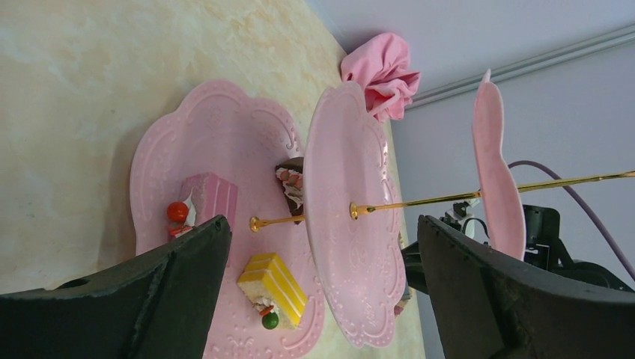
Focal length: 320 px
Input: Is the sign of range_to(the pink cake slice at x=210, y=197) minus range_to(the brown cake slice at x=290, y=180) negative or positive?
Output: negative
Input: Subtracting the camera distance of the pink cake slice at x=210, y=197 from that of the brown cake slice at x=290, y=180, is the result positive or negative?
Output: positive
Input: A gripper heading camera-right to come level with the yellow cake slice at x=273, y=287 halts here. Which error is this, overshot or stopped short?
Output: overshot
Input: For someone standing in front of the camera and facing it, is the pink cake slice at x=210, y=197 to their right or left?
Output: right
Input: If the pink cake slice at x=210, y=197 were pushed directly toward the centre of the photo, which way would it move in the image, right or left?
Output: right
